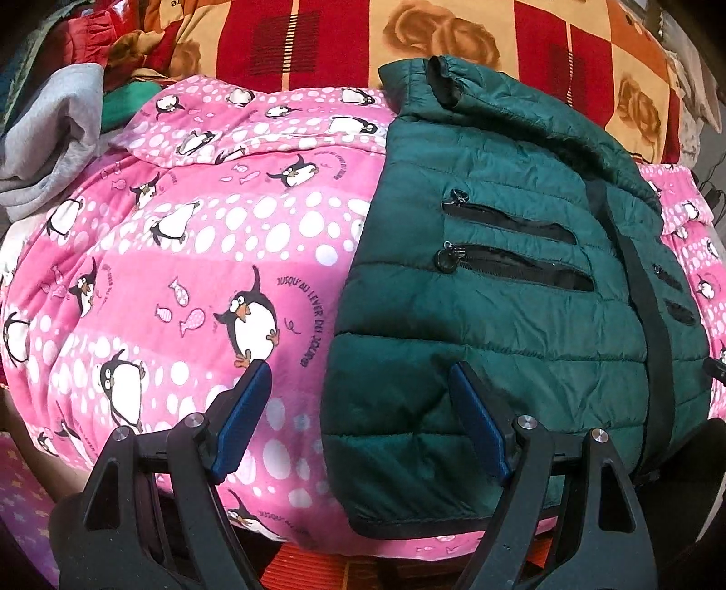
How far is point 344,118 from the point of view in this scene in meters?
0.26

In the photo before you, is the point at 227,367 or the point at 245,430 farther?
the point at 227,367

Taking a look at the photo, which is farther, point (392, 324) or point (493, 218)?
point (493, 218)

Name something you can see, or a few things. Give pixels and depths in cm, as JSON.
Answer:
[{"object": "black elastic cuff", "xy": [443, 80], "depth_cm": 22.6}]

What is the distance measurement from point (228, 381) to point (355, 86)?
437 millimetres

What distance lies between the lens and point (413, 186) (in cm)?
17.6

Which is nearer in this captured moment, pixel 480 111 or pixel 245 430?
pixel 245 430

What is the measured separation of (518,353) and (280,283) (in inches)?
5.40

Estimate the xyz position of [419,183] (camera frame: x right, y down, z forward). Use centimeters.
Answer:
(4.1, -7.8, 17.8)

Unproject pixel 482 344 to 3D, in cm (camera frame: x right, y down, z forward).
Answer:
(5.9, 2.3, 12.5)

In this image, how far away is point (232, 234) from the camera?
0.600 ft

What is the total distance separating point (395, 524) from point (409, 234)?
146 mm

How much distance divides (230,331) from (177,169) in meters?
0.22

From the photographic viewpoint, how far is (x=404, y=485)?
96 millimetres

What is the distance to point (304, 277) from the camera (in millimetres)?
161

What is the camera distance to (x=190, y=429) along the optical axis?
0.220ft

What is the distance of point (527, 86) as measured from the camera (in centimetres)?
25.0

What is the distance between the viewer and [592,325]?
0.12 metres
